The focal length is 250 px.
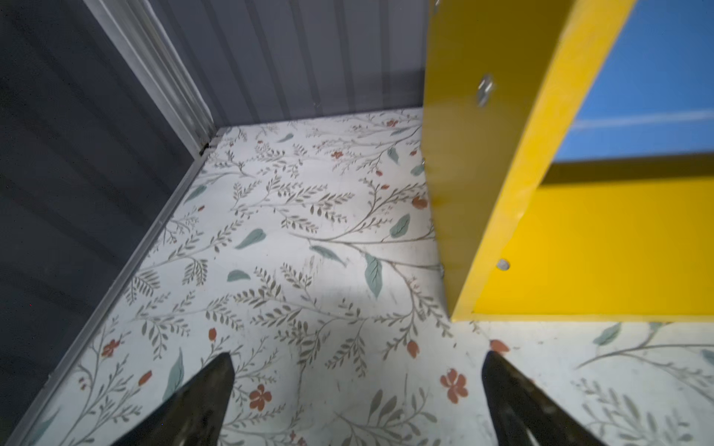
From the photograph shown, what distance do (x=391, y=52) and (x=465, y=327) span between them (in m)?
0.344

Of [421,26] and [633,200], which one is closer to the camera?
[633,200]

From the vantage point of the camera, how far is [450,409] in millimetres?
151

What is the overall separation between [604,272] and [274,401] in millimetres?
245

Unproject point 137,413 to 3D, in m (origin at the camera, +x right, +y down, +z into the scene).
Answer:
(-0.151, 0.122, 0.171)

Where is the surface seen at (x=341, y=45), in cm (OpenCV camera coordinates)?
(-2.3, -23.2, 34.9)

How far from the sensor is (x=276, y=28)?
340 mm

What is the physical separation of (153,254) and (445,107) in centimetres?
30.0

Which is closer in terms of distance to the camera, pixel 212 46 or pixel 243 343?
pixel 243 343

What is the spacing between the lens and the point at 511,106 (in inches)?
3.14

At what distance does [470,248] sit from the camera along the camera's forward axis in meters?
0.129

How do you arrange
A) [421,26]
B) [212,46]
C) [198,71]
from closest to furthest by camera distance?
[421,26] < [212,46] < [198,71]

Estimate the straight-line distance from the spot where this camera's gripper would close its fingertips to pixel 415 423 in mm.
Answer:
90

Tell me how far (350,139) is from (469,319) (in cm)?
24.9

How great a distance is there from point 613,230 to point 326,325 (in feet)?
0.773

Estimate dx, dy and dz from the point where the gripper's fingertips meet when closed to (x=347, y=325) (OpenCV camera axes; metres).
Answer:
(-0.007, 0.021, 0.095)

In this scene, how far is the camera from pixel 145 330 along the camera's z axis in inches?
8.15

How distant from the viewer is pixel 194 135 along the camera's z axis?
0.422m

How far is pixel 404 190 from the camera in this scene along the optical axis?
26.7 centimetres

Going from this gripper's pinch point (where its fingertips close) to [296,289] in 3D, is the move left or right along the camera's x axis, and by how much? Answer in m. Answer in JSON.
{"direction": "left", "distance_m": 0.051}

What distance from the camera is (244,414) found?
6.41 inches

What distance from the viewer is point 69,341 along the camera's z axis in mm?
257

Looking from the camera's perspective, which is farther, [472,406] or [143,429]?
[472,406]

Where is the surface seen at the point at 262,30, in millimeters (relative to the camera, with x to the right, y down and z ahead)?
(-130, -247, 342)

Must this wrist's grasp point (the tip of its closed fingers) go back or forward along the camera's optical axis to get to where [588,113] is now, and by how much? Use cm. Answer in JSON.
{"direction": "back", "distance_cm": 1.9}

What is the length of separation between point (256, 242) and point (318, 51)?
274mm

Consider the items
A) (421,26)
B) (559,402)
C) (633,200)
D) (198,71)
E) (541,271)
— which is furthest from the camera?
(198,71)
